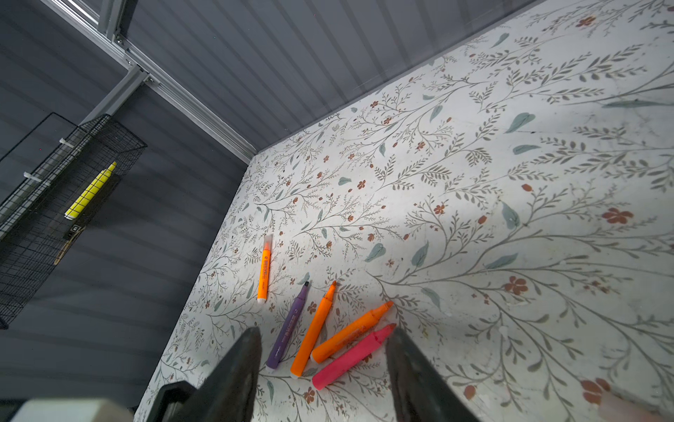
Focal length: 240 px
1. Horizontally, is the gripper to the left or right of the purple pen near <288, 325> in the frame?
Right.
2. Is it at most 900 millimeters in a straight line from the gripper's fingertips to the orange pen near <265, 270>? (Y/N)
Y.
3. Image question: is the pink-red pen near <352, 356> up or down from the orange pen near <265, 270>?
Down.
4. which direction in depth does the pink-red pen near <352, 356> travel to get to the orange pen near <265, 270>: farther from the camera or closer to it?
Farther.
